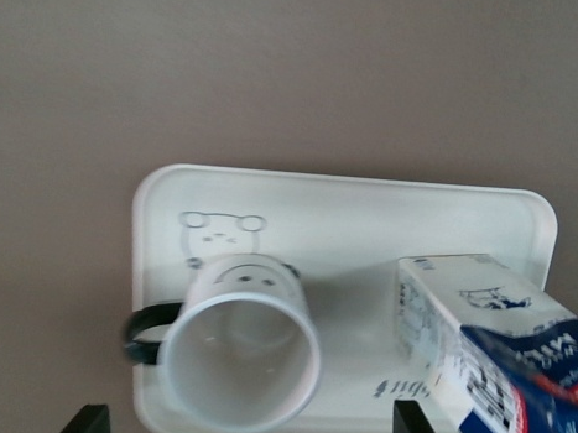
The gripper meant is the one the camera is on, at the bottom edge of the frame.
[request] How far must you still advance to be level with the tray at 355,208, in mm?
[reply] 191 mm
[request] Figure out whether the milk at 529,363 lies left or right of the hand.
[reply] right
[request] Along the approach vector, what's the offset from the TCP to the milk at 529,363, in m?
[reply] 0.070 m
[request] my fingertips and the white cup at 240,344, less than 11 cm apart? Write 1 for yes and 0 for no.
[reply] 0
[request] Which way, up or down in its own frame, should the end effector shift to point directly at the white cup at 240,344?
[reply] down
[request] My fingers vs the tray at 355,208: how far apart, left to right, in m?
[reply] 0.061 m to the right
